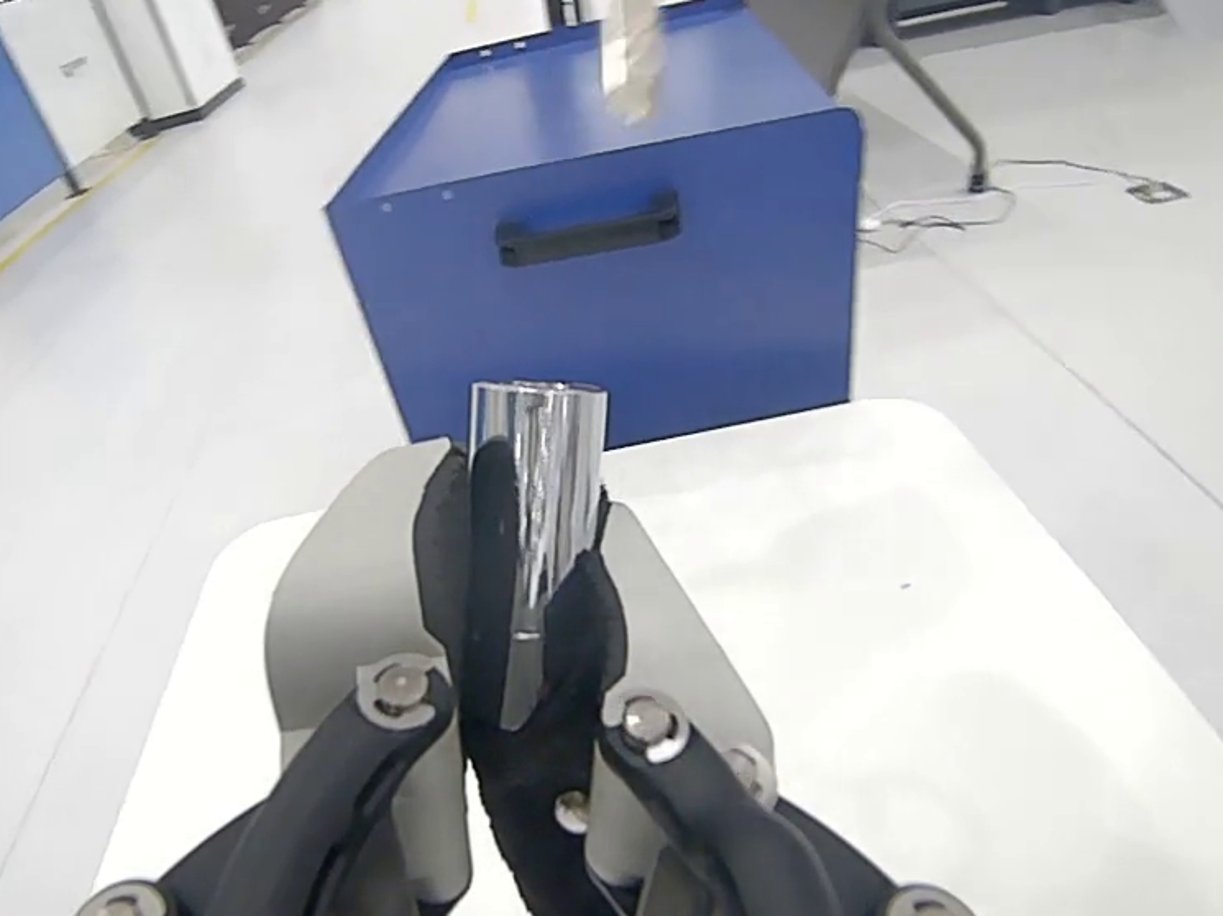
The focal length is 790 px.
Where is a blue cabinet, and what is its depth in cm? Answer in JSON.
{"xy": [591, 256], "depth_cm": 62.0}
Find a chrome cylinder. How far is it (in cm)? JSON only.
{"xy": [540, 473], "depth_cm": 11.1}
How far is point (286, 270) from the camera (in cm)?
287.8
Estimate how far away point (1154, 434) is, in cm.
144.6
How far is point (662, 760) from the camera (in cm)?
8.6
